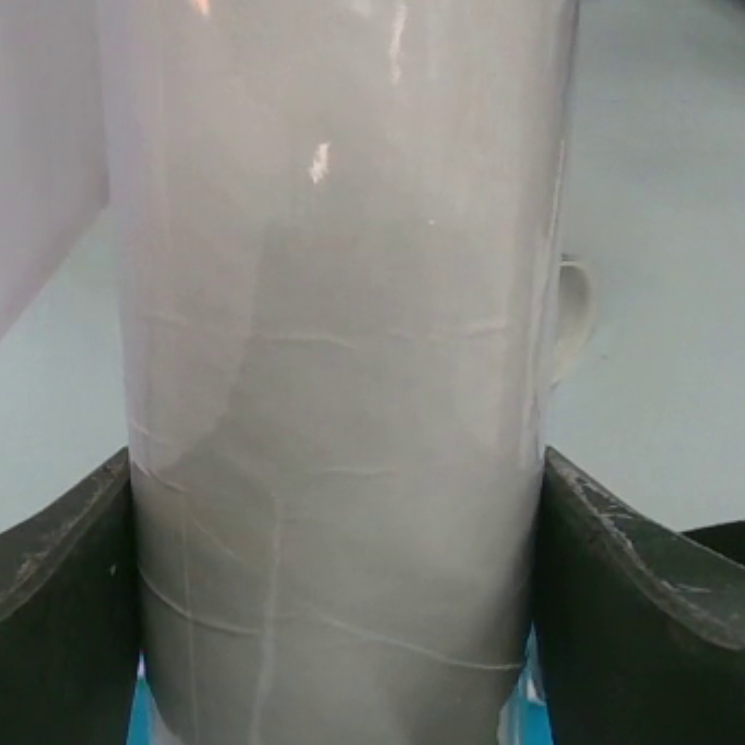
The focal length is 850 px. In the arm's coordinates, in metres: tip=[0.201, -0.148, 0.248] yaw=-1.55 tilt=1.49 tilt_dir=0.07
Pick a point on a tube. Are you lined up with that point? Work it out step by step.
Tube: at (340, 253)
Spot straight below the gripper: (671, 714)
Error right in the picture ≈ 0.033 m (as if seen from straight overhead; perspective puts the point's pixel left of the landing spot)
Error up in the picture ≈ -0.009 m (as if seen from straight overhead; perspective puts the point's pixel above the landing spot)
Picture right, in the arm's axes = (cos(yaw), sin(yaw)) = (cos(-1.55), sin(-1.55)) = (0.021, -1.000)
Picture up, in the arm's axes = (-sin(yaw), cos(yaw)) = (1.000, 0.021)
Move = error right × picture right + error up × picture up = 0.033 × (0.021, -1.000) + (-0.009) × (1.000, 0.021) = (-0.008, -0.033) m
Goal = tip + move = (0.201, -0.148) + (-0.008, -0.033) = (0.193, -0.181) m
Distance to move = √((-0.008)² + (-0.033)²) = 0.034 m
Lined up (within 0.02 m)? 0.034 ≥ 0.02, so no
